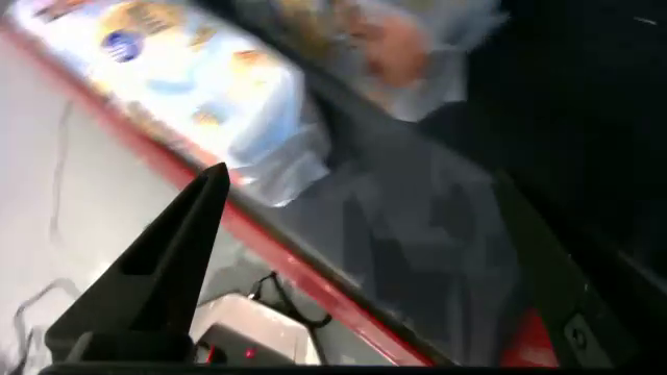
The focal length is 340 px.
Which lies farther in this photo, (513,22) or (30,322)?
(30,322)

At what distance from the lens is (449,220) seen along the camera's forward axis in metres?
0.25

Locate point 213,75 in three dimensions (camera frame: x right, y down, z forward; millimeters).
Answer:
(-65, -64, 195)

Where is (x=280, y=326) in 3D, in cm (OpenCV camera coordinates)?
(-12.7, 37.9, 93.9)

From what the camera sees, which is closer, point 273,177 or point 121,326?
point 121,326

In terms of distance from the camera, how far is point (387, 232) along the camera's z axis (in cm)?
25.1

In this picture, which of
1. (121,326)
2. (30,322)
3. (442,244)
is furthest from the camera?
(30,322)

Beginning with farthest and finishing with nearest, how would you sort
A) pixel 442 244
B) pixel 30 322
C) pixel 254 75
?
pixel 30 322 → pixel 442 244 → pixel 254 75

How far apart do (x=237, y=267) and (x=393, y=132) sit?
0.98 m

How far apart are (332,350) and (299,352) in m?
0.14

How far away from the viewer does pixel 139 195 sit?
4.093ft

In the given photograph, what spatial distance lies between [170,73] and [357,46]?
125 mm

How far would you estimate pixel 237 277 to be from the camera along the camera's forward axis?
1.13m

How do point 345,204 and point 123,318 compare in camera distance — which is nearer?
point 123,318

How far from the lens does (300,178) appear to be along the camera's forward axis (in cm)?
25.9

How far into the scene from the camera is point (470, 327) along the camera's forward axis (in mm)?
227

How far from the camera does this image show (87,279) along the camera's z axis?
1.20m

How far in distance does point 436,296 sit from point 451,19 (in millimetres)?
180

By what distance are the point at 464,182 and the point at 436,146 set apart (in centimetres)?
3.6

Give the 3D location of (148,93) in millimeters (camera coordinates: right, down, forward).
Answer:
(-105, -56, 202)

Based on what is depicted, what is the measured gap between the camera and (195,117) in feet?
0.62

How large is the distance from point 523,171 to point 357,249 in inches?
5.54

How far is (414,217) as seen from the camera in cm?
25.1
